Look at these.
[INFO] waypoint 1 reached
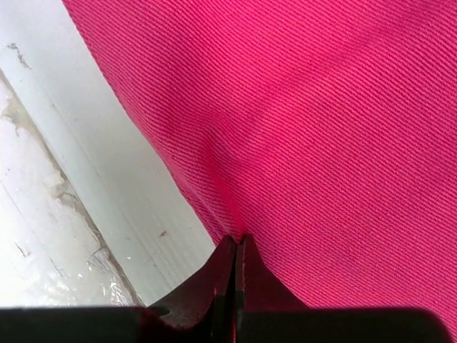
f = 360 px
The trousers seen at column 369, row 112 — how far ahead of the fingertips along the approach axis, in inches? Approx. 1.1 in.
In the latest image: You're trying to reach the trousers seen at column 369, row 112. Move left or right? Right.
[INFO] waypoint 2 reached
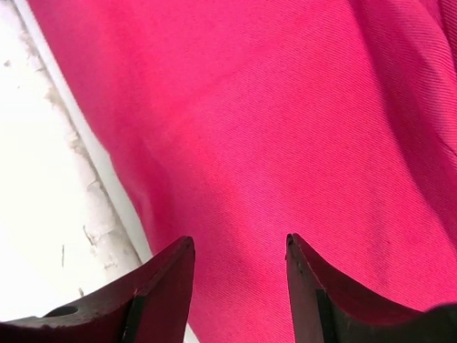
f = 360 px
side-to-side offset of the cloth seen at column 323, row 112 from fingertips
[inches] Right by 2.0 in.
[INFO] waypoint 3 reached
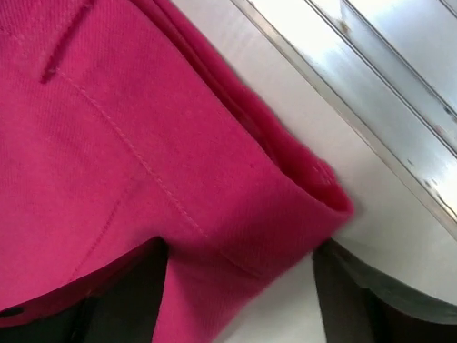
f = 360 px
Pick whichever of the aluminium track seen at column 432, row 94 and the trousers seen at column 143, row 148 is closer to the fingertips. The trousers.
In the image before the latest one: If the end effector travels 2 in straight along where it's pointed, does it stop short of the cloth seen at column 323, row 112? Yes.
